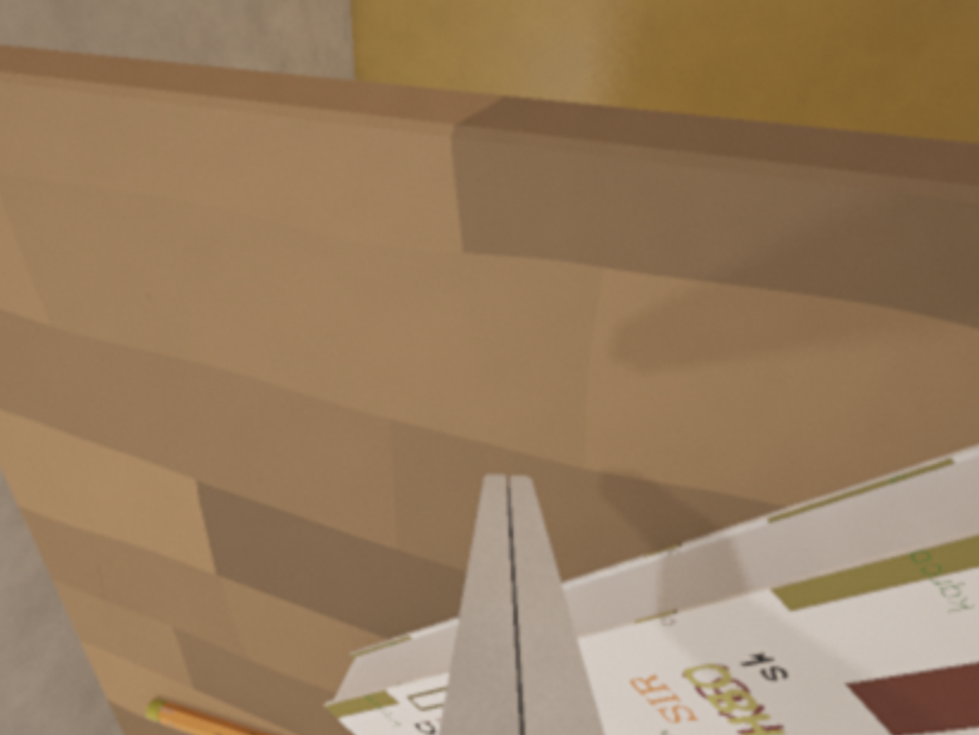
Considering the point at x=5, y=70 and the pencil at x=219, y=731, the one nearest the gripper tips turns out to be the point at x=5, y=70.
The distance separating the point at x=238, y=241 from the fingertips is 8.6 centimeters.
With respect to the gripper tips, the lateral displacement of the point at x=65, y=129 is 10.9 centimeters to the left.
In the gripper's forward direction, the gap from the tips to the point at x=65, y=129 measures 6.6 centimeters.
